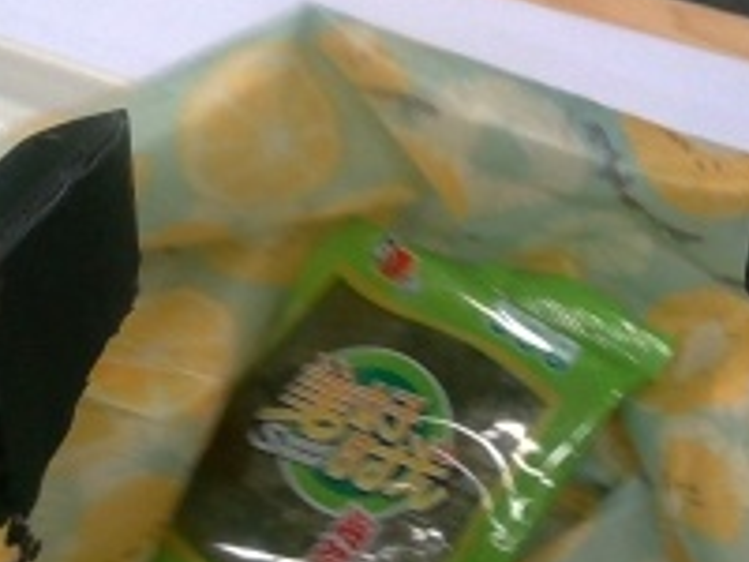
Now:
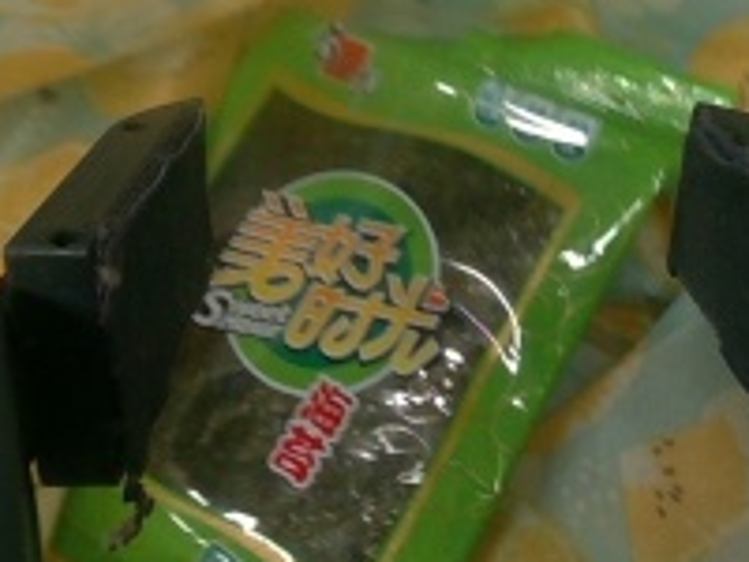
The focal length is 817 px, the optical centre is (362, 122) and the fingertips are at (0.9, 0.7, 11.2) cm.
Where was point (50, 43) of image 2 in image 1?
[215, 219]
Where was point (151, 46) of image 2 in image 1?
[264, 229]
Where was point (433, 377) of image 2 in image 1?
[439, 516]
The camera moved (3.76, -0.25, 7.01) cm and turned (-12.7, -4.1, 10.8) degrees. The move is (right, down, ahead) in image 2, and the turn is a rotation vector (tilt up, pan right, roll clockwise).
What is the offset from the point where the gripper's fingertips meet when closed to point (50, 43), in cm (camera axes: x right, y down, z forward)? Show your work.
Same point in image 1: (215, 219)
Lens distortion: small
Corrected for the turn = (215, 219) rotated by (12.7, 4.1, -10.8) degrees = (279, 58)
Parallax in x = 279 - 50 = 229 px
Pixels from centre = 279 - 362 = -83 px
Depth = (focal length * move right - pixels from centre * move ahead) / parallax = (817 * 3.76 - (-83) * 7.01) / 229 = (3071.92 - (-581.83)) / 229 = 3653.75 / 229 = 16.0 cm
Right of the camera = (x - centre x) * depth / focal length = (50 - 362) * 16.0 / 817 = -6.1 cm
Down from the camera = (y - centre y) * depth / focal length = (43 - 122) * 16.0 / 817 = -1.5 cm
Offset = (right, down, depth) - fingertips = (-6.1, -1.5, 16.0) - (0.9, 0.7, 11.2) = (-7.0, -2.2, 4.8) cm
Would the fingertips close on that exact spot? no
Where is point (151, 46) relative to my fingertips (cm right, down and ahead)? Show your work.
Same point in image 1: (264, 229)
Lens distortion: small
Corrected for the turn = (264, 229) rotated by (12.7, 4.1, -10.8) degrees = (328, 59)
Parallax in x = 328 - 151 = 177 px
Pixels from centre = 328 - 362 = -34 px
Depth = (focal length * move right - pixels from centre * move ahead) / parallax = (817 * 3.76 - (-34) * 7.01) / 177 = (3071.92 - (-238.34)) / 177 = 3310.26 / 177 = 18.7 cm
Right of the camera = (x - centre x) * depth / focal length = (151 - 362) * 18.7 / 817 = -4.8 cm
Down from the camera = (y - centre y) * depth / focal length = (46 - 122) * 18.7 / 817 = -1.7 cm
Offset = (right, down, depth) - fingertips = (-4.8, -1.7, 18.7) - (0.9, 0.7, 11.2) = (-5.7, -2.4, 7.5) cm
Would the fingertips close on that exact spot? no
